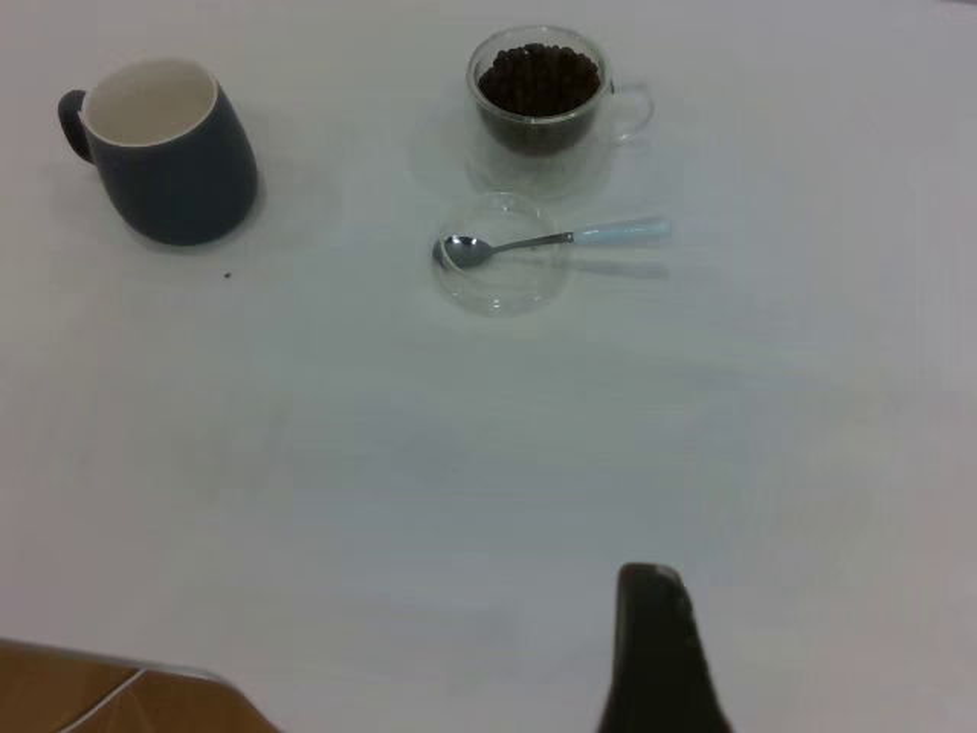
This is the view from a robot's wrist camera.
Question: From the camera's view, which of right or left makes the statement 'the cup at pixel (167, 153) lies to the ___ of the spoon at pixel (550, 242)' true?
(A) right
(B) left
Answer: (B)

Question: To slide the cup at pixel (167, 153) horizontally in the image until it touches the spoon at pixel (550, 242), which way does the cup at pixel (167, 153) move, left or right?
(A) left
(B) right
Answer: (B)

